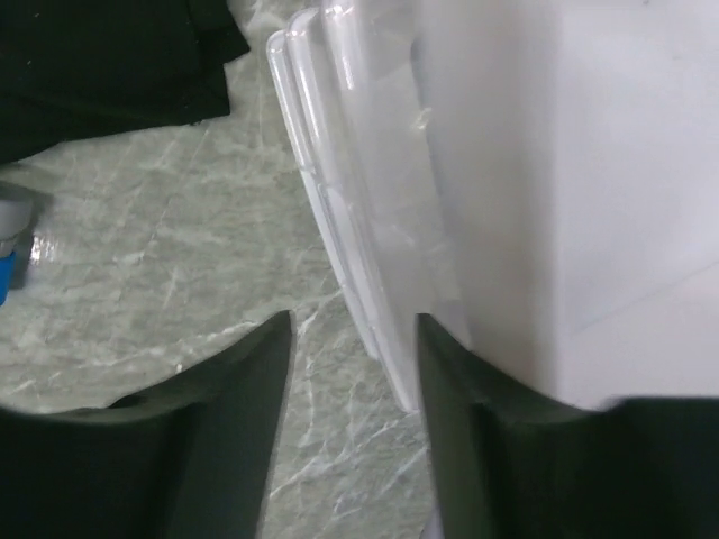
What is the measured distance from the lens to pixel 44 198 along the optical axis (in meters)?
0.24

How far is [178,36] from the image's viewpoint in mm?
212

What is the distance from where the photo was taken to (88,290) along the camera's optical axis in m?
0.26

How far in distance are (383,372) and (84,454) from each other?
0.32 m

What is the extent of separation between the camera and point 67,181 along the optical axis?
0.24 m

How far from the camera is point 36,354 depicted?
10.48 inches

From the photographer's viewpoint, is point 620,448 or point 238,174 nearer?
point 620,448

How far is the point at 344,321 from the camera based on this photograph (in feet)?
1.09

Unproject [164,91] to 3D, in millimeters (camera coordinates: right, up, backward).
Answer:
(-104, 90, -224)

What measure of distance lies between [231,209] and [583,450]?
26.3 cm

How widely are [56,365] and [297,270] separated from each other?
160 mm

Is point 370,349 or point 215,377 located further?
point 370,349

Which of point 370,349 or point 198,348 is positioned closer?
point 198,348

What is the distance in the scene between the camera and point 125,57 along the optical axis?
0.678ft

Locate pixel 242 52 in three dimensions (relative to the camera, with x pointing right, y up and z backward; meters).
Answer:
(-0.070, 0.120, -0.245)

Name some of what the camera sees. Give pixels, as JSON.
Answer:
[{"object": "clear drawer fronts", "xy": [348, 168]}]

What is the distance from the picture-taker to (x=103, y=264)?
261mm

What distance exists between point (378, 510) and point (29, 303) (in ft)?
1.11
